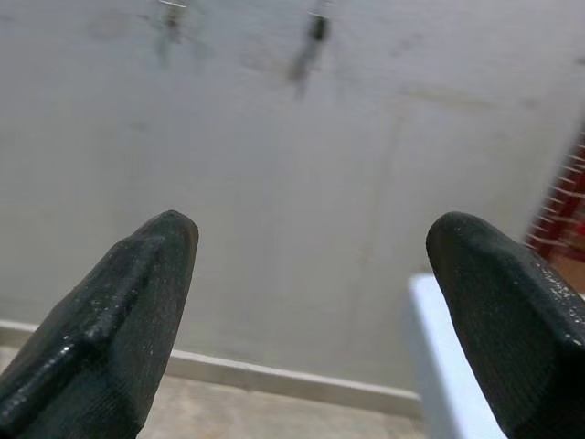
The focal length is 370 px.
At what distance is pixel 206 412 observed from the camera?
0.93 m

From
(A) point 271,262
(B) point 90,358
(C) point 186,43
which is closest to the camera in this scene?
(B) point 90,358

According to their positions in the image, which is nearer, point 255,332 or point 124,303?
point 124,303

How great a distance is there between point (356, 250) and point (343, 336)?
24.0 cm

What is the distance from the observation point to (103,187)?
2.602 feet

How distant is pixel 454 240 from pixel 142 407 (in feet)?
0.25

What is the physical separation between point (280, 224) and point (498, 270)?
0.72 metres

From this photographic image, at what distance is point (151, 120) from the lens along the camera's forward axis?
2.458ft

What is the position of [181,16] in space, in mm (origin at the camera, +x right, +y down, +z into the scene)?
(-184, -326, 626)

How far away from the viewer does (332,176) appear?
0.74 metres

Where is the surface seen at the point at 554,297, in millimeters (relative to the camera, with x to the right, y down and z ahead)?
(45, 15, 62)

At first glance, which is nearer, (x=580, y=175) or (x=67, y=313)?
(x=67, y=313)

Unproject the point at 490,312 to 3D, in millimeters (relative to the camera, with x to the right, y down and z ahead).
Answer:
(39, 20, 72)

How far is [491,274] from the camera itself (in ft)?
0.24

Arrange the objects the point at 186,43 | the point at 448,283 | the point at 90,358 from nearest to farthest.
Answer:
the point at 90,358 < the point at 448,283 < the point at 186,43

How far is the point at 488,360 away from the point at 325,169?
677 mm

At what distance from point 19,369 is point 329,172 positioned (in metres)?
0.70

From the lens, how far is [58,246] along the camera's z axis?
85.2cm

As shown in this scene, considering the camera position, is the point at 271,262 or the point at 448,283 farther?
the point at 271,262

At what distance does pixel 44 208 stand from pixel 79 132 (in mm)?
197

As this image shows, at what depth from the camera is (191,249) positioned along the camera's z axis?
0.10 meters

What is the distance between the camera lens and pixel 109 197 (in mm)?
798

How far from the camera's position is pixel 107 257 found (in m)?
0.07
